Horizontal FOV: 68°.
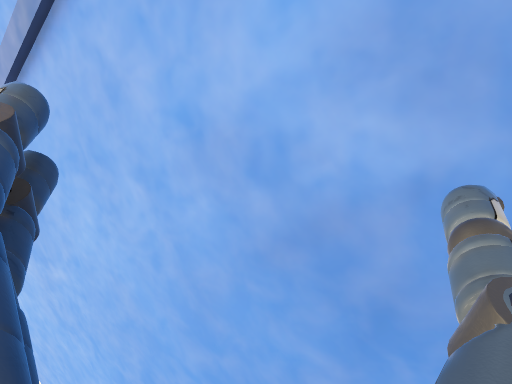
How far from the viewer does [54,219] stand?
51.2cm

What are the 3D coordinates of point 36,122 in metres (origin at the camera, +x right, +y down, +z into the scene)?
(-0.062, -0.020, 0.108)

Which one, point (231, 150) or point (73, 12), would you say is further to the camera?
point (73, 12)

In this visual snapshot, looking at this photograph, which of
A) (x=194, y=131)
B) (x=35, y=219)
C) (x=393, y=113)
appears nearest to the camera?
(x=35, y=219)

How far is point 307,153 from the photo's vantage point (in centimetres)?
23.8

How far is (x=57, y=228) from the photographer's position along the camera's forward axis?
0.517 meters

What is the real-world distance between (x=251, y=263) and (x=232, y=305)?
0.199ft

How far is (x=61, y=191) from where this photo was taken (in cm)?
46.7

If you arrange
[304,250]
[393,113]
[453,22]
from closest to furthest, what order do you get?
[453,22] < [393,113] < [304,250]

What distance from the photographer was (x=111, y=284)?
18.92 inches

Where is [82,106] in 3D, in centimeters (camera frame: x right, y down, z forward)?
(-16.9, -8.3, 37.0)

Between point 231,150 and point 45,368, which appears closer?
point 231,150

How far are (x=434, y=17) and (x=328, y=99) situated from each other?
0.065 meters

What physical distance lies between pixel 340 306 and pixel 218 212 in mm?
118

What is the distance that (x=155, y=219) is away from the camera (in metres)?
0.367

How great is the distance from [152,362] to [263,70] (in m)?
0.418

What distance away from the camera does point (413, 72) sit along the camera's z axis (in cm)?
18.6

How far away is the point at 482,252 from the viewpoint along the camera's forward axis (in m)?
0.095

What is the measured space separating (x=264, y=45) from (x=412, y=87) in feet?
0.297

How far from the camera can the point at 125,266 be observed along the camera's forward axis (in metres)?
0.440

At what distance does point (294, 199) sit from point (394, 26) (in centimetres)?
12.0

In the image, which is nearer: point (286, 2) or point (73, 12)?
point (286, 2)

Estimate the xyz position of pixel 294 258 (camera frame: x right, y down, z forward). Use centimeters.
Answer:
(2.8, 4.9, 27.8)
